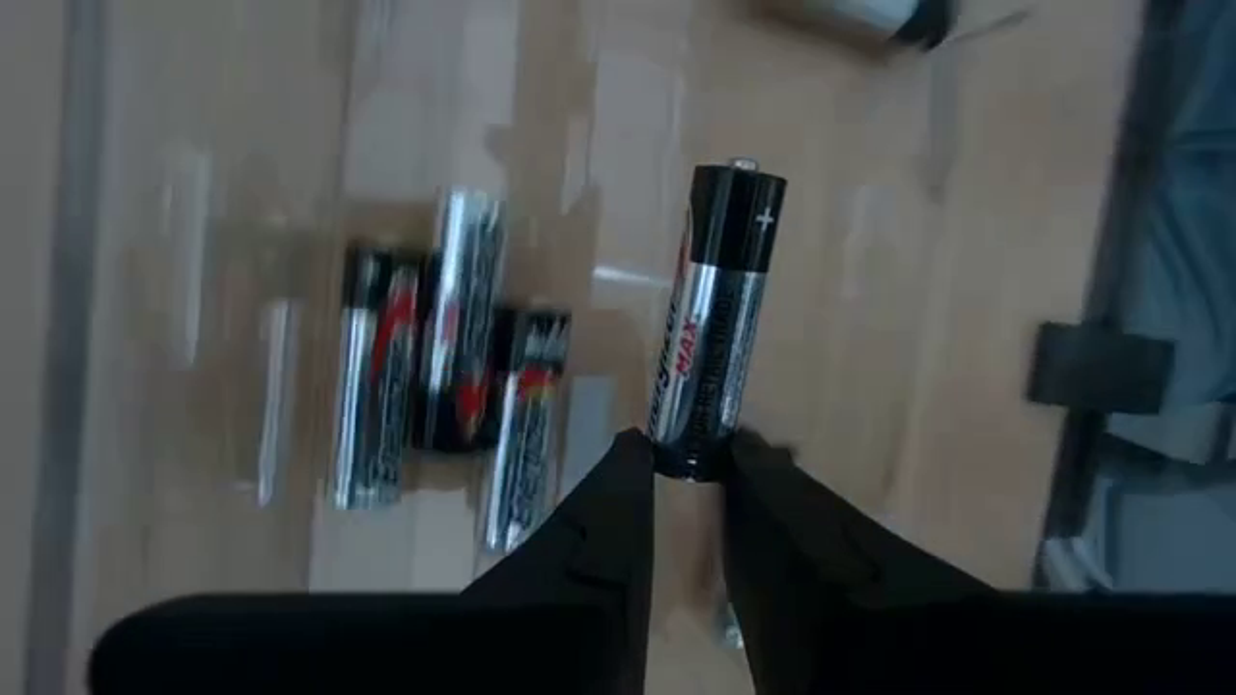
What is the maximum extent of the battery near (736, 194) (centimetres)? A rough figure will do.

5 cm

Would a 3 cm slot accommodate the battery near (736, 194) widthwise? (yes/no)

yes

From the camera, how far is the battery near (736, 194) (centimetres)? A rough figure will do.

9 cm

